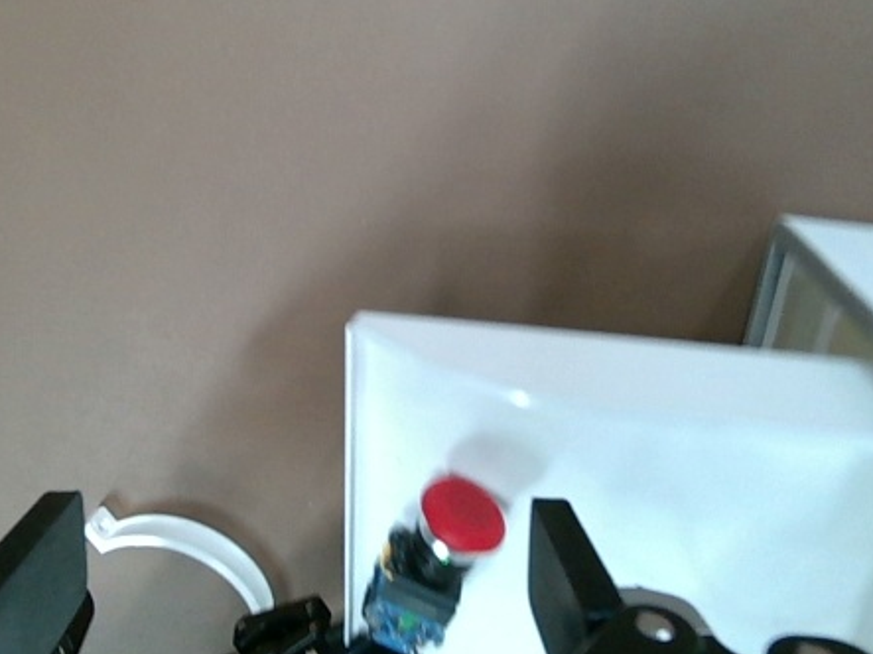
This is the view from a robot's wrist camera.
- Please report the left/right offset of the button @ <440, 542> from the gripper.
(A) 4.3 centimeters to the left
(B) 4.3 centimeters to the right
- (B)
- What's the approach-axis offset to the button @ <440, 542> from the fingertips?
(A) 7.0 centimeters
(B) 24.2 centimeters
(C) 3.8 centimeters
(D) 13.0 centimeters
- (D)
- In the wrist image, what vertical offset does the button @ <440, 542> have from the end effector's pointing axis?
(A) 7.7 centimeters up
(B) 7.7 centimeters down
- (B)
